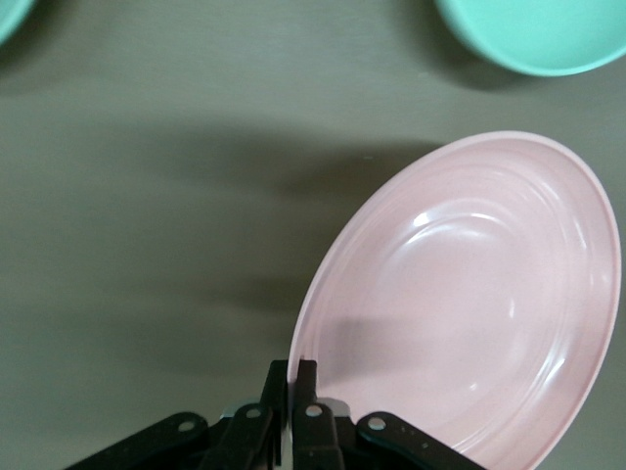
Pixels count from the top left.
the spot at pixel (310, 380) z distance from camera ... 14 centimetres.
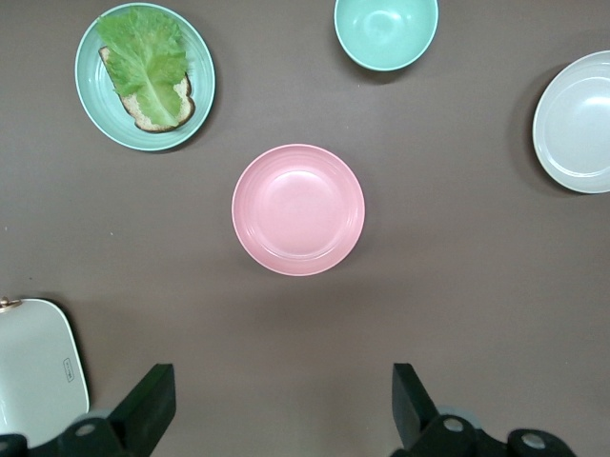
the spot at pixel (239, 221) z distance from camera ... 56 centimetres.
